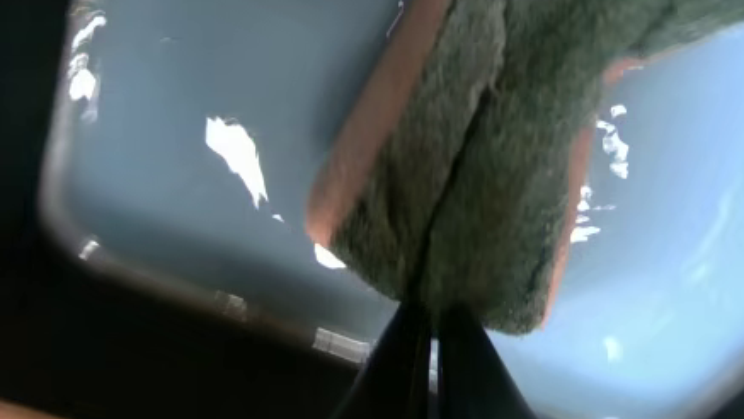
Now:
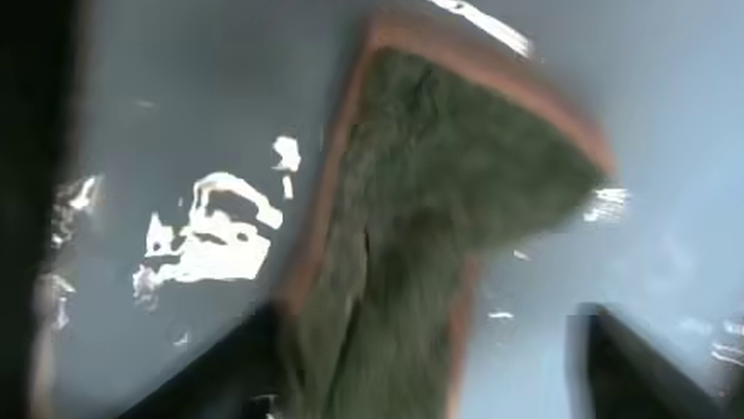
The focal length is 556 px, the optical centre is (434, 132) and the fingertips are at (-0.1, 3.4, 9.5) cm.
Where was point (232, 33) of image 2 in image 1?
out of view
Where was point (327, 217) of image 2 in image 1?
out of view
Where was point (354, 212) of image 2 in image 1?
out of view
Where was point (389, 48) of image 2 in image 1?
out of view
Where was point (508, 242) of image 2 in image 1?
[689, 40]
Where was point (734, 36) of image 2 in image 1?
out of view
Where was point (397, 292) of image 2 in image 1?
[543, 86]
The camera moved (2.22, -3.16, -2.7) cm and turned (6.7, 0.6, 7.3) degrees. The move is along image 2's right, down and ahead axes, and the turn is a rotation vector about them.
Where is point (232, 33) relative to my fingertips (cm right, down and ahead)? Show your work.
In image 1: out of view, so can't triangulate
Estimated depth ~ 11.2 cm
Right of the camera = (x - centre x) * depth / focal length = (232 - 434) * 11.2 / 556 = -4.1 cm
Down from the camera = (y - centre y) * depth / focal length = (33 - 132) * 11.2 / 556 = -2.0 cm
From the fingertips = (right, down, depth) - fingertips = (-4.1, -2.0, 11.2) - (-0.1, 3.4, 9.5) = (-4.0, -5.4, 1.7) cm
If I closed now, would that point be between the fingertips? no
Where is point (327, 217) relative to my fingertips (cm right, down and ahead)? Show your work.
In image 1: out of view, so can't triangulate
Estimated depth ~ 11.2 cm
Right of the camera = (x - centre x) * depth / focal length = (327 - 434) * 11.2 / 556 = -2.2 cm
Down from the camera = (y - centre y) * depth / focal length = (217 - 132) * 11.2 / 556 = 1.7 cm
From the fingertips = (right, down, depth) - fingertips = (-2.2, 1.7, 11.2) - (-0.1, 3.4, 9.5) = (-2.1, -1.7, 1.7) cm
If I closed now, would that point be between the fingertips? no
